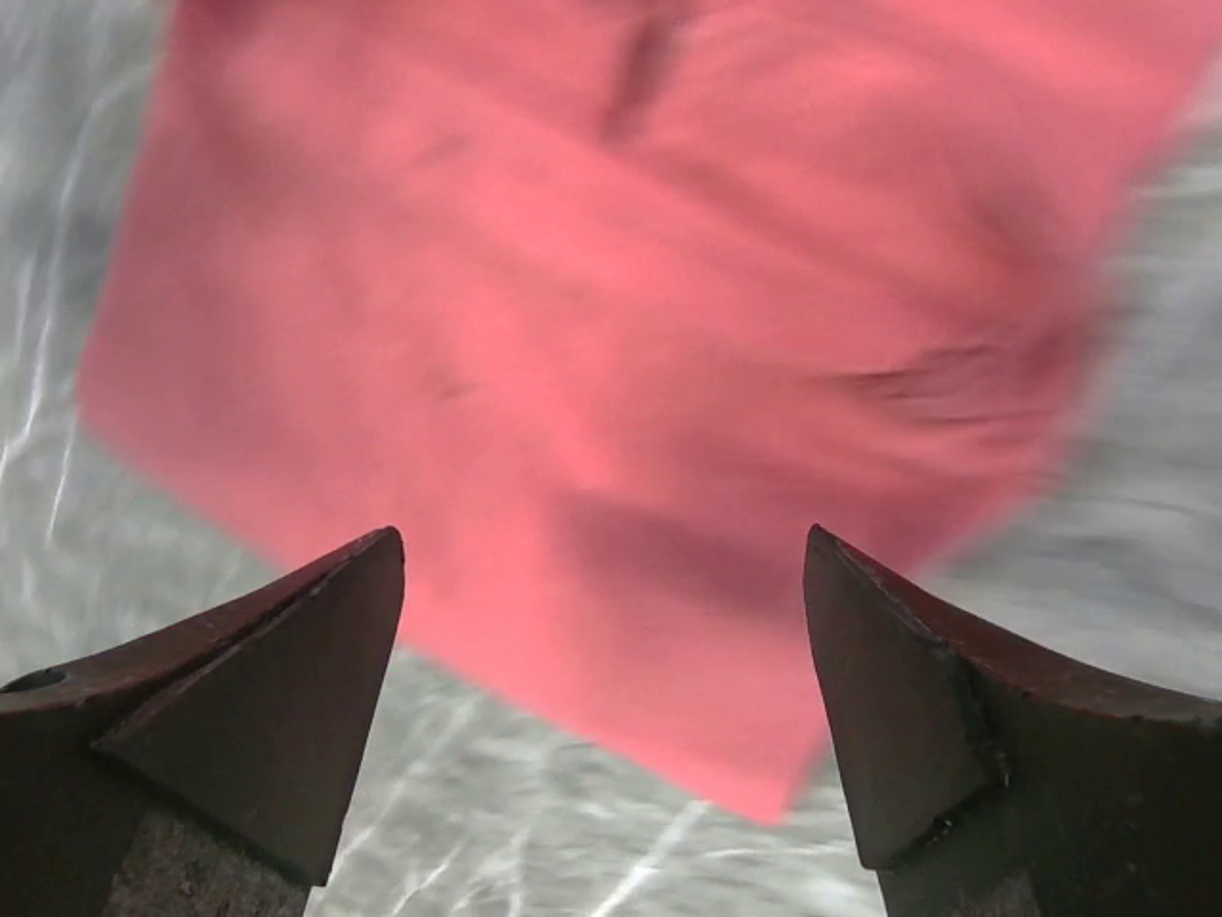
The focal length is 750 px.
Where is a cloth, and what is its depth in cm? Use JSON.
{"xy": [608, 295], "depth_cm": 20.2}
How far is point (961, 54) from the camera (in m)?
0.164
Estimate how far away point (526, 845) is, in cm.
25.8
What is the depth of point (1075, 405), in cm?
17.4
